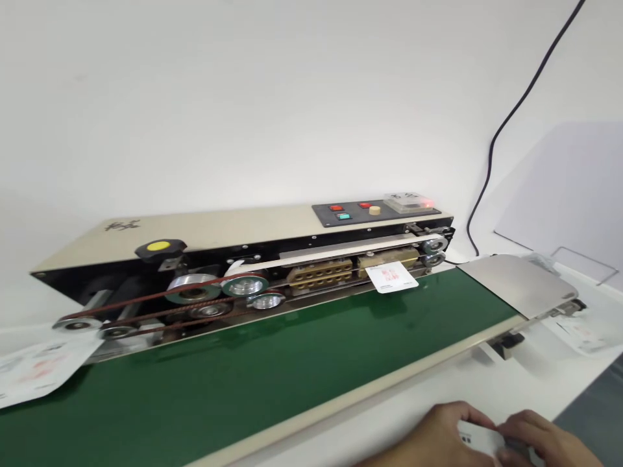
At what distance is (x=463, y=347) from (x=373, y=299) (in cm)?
15.6

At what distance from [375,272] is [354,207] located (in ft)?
0.562

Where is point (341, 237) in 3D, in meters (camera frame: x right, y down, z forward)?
(0.046, 0.009, 0.330)

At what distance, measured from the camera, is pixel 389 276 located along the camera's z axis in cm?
29.4

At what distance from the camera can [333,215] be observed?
1.177 ft

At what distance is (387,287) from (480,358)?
281 millimetres

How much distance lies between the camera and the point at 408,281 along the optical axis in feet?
0.919

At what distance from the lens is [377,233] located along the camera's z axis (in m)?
0.334

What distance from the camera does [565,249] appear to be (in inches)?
17.51

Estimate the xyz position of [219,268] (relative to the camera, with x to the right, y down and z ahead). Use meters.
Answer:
(-0.113, 0.060, 0.316)

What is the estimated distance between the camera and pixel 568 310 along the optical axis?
0.249 meters

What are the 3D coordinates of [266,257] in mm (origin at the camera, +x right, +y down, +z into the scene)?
(-59, 45, 323)

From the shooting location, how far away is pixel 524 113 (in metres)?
0.386

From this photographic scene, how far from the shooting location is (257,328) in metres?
0.382

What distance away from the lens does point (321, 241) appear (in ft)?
1.074
